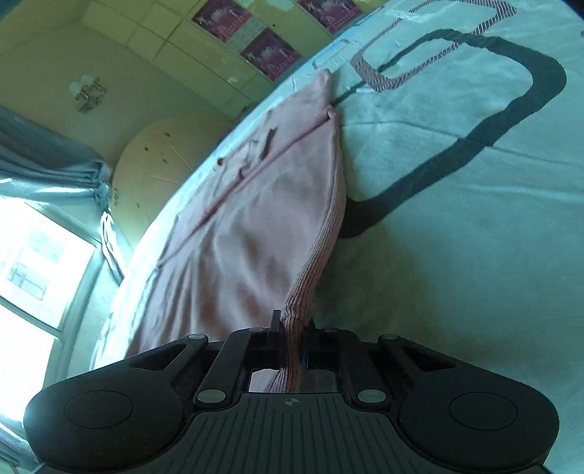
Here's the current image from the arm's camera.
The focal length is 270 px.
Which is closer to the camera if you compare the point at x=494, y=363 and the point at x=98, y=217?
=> The point at x=494, y=363
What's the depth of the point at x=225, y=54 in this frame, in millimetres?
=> Approx. 2044 mm
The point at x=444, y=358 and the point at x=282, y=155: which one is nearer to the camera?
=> The point at x=444, y=358
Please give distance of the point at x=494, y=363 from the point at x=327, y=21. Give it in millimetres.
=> Approx. 2745 mm
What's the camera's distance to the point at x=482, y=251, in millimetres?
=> Approx. 122 mm
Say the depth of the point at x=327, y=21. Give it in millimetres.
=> Approx. 1789 mm
